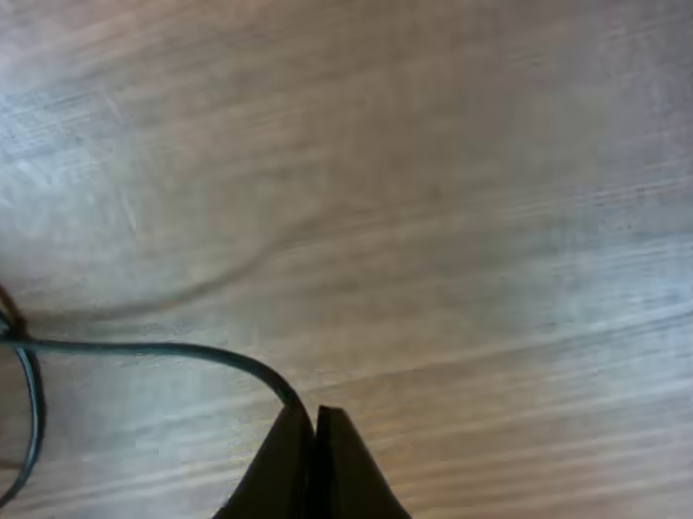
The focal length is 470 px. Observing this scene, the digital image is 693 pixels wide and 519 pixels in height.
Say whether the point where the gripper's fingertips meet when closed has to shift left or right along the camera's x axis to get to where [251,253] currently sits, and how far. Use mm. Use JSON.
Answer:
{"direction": "left", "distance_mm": 24}

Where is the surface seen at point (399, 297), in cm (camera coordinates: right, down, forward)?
(1.7, 1.3, 15.6)

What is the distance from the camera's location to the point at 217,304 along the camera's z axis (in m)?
0.155

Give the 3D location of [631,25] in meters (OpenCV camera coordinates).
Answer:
(0.076, -0.063, 0.129)

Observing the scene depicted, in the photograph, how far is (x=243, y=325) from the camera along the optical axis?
158 mm

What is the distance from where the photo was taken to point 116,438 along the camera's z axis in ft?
0.573

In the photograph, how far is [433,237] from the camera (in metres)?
0.149

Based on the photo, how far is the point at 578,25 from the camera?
0.128 meters

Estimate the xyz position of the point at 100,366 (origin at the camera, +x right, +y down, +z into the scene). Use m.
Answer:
(-0.089, 0.039, 0.163)

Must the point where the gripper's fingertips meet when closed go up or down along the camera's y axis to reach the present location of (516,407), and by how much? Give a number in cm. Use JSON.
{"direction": "down", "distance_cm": 1.9}

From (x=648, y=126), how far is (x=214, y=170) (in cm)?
12.7

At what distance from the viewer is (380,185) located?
0.467 ft

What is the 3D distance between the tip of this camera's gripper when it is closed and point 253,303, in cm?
6.9

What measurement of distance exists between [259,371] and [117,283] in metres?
0.057

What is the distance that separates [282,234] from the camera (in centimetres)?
14.7

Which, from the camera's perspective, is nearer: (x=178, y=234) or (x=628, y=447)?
(x=178, y=234)

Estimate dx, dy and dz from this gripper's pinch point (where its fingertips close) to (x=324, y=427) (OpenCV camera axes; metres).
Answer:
(0.002, -0.005, -0.012)

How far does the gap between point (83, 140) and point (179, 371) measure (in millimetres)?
84

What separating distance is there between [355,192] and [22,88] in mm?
102

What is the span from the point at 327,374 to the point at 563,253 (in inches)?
3.47

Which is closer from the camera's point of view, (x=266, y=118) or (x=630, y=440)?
(x=266, y=118)

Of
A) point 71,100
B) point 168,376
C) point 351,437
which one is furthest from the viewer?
point 168,376

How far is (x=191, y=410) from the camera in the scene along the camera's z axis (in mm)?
171

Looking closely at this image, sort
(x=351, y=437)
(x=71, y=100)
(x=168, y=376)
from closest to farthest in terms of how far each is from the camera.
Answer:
(x=351, y=437) < (x=71, y=100) < (x=168, y=376)

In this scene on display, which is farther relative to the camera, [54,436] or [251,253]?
[54,436]

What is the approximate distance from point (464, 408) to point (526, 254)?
2.43 inches

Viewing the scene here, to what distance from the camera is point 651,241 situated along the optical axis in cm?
15.2
